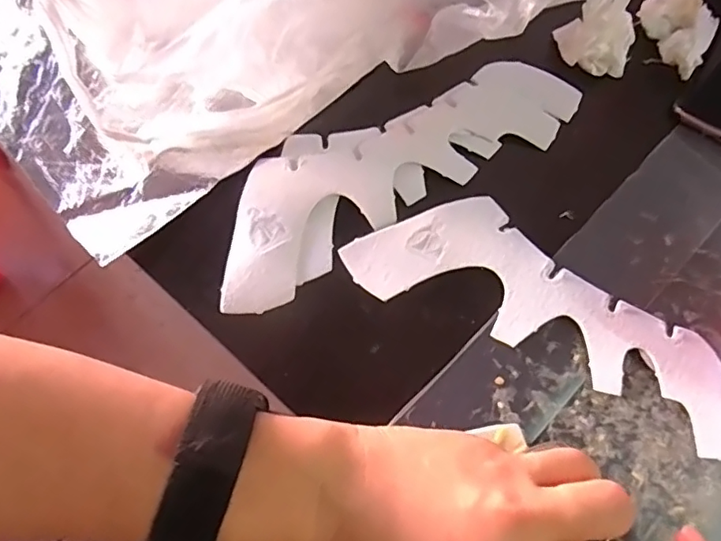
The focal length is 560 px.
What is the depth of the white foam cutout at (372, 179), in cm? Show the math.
Edge pixels: (220, 306), (580, 91)
True size ≈ 24.5 cm
Size in the image = √((580 − 220)² + (306 − 91)²) = 419 px
Depth = focal length × true size / size in the image = 560 × 24.5 / 419 = 32.7 cm
